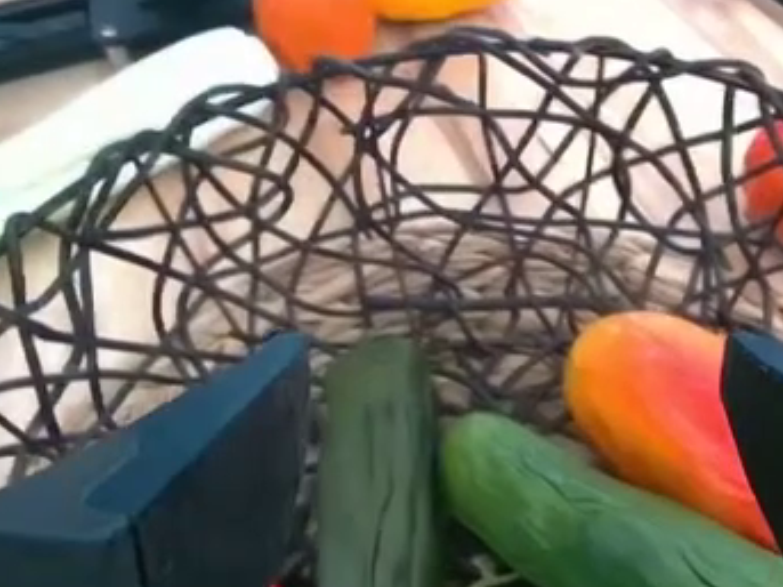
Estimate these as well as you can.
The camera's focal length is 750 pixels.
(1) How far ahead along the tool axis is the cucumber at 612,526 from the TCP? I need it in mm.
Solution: 53 mm
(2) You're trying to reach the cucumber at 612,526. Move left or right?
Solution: right
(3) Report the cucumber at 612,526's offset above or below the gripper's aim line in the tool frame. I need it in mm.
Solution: 79 mm down
